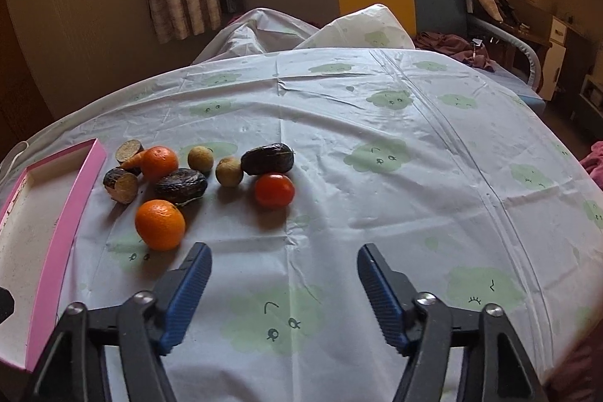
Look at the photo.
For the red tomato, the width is 3.0 cm.
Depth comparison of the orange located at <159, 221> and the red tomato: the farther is the red tomato.
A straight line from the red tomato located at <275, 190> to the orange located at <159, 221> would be 8.8 cm long.
